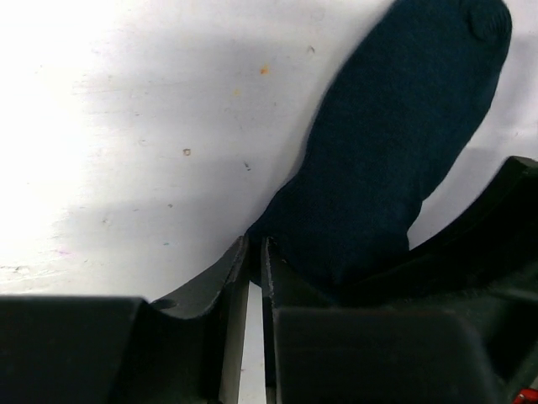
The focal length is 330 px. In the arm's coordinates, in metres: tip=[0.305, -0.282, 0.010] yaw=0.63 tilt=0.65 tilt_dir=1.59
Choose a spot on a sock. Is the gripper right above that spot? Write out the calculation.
Sock: pixel (409, 97)
Where the gripper would land: (252, 240)
Error right in the image ≈ 0.071 m
Error up in the image ≈ 0.063 m
Image right, in the arm's axes = (cos(yaw), sin(yaw)) = (cos(0.63), sin(0.63)) = (0.808, 0.589)
Image up, in the arm's axes = (-sin(yaw), cos(yaw)) = (-0.589, 0.808)
Move = error right × image right + error up × image up = 0.071 × (0.808, 0.589) + 0.063 × (-0.589, 0.808) = (0.020, 0.093) m
Goal = tip + move = (0.305, -0.282) + (0.020, 0.093) = (0.325, -0.189) m
Length of the move = √(0.020² + 0.093²) = 0.095 m
Lined up (within 0.02 m)? 0.095 ≥ 0.02, so no
